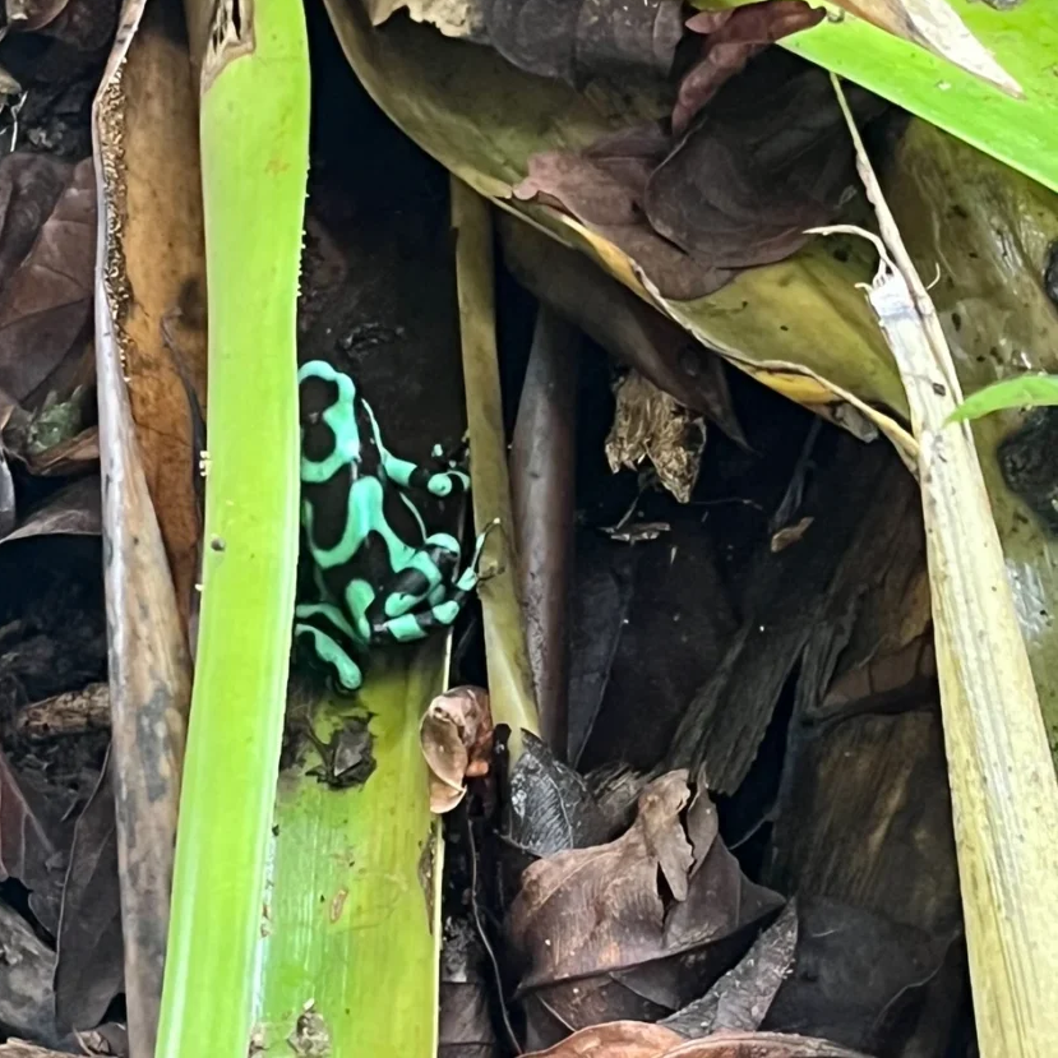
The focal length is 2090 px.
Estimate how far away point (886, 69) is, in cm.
21.3
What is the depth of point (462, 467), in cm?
25.3
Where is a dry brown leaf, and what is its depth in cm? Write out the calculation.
Position in the image: (634, 916)
Opposite edges: (520, 998), (724, 846)
Apparent size = sqrt((724 - 520)^2 + (998 - 846)^2) = 254 px
Actual size: about 2.7 cm
Depth = focal length * actual size / apparent size = 2090 * 2.7 / 254 = 22.2 cm
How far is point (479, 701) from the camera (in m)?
0.233
